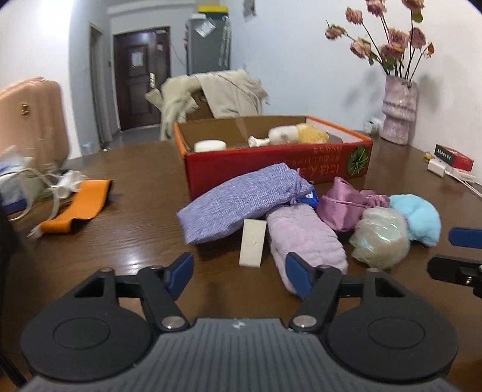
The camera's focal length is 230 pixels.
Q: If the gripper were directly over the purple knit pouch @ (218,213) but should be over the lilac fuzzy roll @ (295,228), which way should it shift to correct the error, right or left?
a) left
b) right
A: b
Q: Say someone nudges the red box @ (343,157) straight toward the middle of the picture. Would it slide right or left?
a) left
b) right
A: a
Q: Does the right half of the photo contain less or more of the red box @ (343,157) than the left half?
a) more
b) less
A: a
